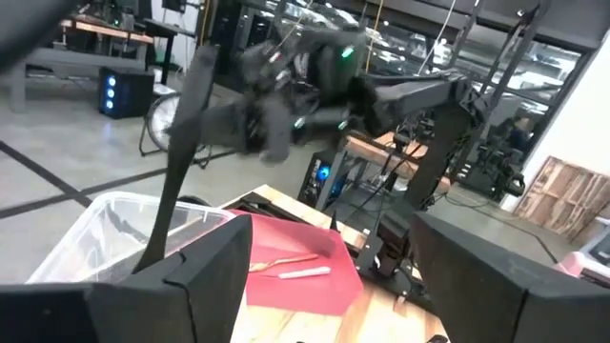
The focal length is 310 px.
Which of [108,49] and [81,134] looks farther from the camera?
[108,49]

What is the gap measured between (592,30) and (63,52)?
18.606 ft

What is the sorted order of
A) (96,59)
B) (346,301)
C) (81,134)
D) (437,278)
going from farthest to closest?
1. (96,59)
2. (81,134)
3. (346,301)
4. (437,278)

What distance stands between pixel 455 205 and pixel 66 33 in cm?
472.5

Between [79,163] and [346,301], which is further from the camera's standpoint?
[79,163]

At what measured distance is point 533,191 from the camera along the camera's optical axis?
426.4cm

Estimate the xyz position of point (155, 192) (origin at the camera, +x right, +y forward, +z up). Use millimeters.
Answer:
(-1102, 2240, -135)

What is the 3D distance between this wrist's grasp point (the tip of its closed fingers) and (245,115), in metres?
0.217

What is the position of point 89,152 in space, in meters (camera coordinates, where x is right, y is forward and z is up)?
(-1.740, 2.440, 0.172)

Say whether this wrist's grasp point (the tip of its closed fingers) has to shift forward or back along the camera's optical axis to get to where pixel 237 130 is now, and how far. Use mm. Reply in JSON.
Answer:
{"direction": "forward", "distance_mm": 195}

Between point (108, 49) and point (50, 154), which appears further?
point (108, 49)

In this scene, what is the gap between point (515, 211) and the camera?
14.569 feet

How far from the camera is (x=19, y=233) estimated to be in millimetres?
1541

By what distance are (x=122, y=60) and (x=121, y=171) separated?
5.331ft

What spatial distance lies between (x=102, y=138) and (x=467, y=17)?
175.59 inches

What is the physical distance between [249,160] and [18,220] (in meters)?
2.006

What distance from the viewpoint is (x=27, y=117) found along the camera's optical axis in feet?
8.555

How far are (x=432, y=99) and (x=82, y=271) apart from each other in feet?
1.702

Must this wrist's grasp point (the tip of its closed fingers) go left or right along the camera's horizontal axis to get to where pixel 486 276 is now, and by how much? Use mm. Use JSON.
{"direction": "right", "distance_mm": 30}

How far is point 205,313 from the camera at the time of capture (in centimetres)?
6.7

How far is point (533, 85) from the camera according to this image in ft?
13.030

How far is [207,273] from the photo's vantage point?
6.7 centimetres

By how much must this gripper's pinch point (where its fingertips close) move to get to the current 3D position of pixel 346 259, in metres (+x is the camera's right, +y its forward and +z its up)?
(0.069, 0.507, -0.151)

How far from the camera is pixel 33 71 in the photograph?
2884mm

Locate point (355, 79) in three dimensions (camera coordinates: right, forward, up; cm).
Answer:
(5.6, 36.2, 11.2)

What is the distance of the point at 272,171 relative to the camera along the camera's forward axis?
330.0 cm

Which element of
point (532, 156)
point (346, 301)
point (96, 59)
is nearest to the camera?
point (346, 301)
